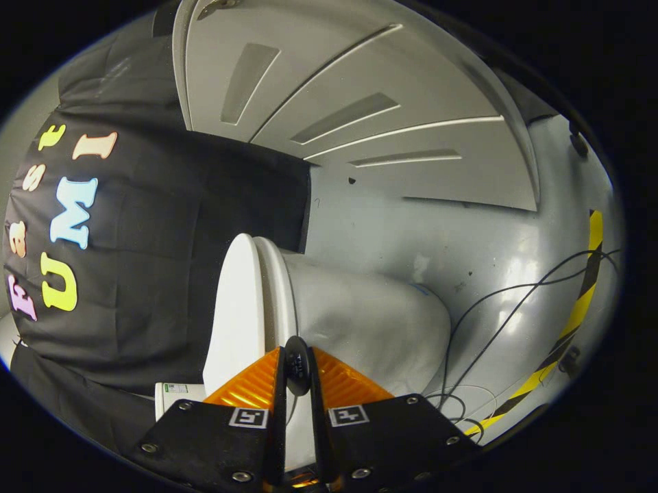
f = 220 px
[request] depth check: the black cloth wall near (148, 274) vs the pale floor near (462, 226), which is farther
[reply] black cloth wall
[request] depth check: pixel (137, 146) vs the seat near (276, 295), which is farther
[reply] pixel (137, 146)
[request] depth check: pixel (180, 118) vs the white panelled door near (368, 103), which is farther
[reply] pixel (180, 118)
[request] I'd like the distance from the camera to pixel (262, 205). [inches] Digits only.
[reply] 43.1
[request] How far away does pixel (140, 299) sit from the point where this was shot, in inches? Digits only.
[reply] 28.4
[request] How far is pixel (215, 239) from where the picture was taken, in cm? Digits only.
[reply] 95.3
